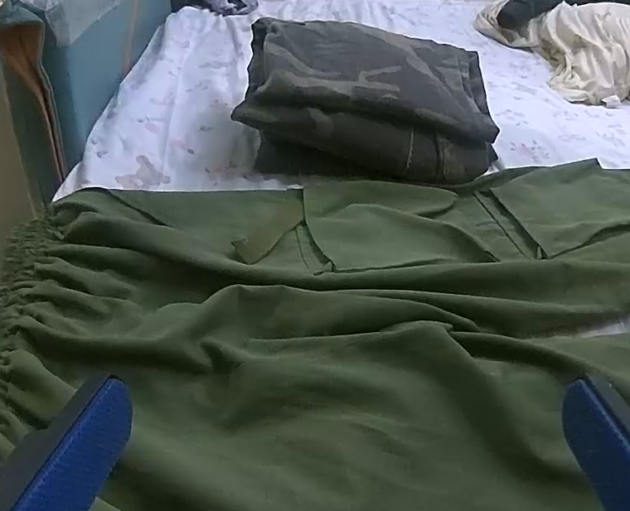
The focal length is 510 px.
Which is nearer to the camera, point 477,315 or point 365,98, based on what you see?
point 477,315

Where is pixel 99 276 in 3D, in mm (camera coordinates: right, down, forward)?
(-173, 18, 385)

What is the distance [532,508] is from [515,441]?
0.045m

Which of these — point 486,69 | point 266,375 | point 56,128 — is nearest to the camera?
point 266,375

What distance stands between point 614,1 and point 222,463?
146.3 cm

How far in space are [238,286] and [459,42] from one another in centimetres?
100.9

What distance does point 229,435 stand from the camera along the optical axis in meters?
0.299

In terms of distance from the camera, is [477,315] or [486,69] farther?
[486,69]

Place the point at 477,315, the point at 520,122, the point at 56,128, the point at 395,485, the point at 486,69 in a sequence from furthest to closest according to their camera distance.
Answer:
the point at 486,69 → the point at 520,122 → the point at 56,128 → the point at 477,315 → the point at 395,485

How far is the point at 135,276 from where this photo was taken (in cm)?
39.5

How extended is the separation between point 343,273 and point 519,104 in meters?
0.538

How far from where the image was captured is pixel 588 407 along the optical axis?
9.2 cm

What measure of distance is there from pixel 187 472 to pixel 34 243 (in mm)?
258

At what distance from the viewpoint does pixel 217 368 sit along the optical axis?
33.2 cm

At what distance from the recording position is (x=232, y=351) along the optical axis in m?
0.335

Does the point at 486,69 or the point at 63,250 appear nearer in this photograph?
the point at 63,250

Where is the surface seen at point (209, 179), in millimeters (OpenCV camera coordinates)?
(-118, -84, 555)

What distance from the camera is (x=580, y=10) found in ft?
3.373

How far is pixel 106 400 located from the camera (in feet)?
0.333

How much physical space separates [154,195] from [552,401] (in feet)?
1.317

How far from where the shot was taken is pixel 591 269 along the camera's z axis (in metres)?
0.420

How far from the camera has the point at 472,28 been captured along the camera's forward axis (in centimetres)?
125.6

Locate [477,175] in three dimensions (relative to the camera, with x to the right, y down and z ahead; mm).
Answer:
(185, -92, 560)
